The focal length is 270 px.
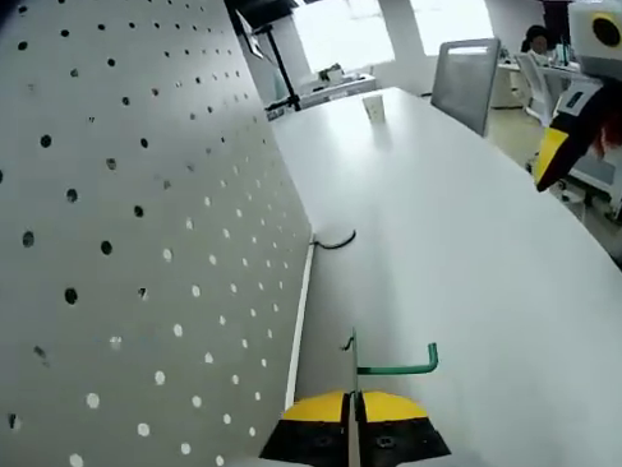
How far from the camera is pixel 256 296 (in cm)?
19.6

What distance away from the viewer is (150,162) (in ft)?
0.391

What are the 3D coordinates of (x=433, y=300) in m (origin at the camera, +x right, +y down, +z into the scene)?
(0.109, 0.059, 0.219)

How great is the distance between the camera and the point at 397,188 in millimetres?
405

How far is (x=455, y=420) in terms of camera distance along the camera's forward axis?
13.0cm

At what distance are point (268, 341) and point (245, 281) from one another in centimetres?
5.0

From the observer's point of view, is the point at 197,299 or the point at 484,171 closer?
the point at 197,299

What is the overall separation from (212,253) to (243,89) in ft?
0.581

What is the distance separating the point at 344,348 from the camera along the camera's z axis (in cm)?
20.7

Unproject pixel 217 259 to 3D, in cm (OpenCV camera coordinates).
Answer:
(-5.9, 1.5, 16.2)

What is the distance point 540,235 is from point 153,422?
36.5 centimetres

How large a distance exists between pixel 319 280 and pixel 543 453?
0.894 ft

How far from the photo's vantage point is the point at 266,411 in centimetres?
15.8

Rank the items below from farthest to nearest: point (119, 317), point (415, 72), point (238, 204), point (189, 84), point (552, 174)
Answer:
1. point (415, 72)
2. point (238, 204)
3. point (189, 84)
4. point (552, 174)
5. point (119, 317)

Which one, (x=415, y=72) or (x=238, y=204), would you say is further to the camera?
(x=415, y=72)

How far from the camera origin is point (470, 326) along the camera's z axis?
0.183 metres

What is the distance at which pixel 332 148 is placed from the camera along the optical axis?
0.691 m

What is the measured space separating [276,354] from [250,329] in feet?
0.129

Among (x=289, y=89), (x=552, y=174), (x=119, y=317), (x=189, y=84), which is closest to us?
(x=119, y=317)

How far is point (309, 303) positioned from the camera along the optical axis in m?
0.275

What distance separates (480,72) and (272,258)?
0.852 meters

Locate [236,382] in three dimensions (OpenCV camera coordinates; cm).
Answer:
(-4.8, 8.8, 14.3)

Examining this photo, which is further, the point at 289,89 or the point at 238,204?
the point at 289,89
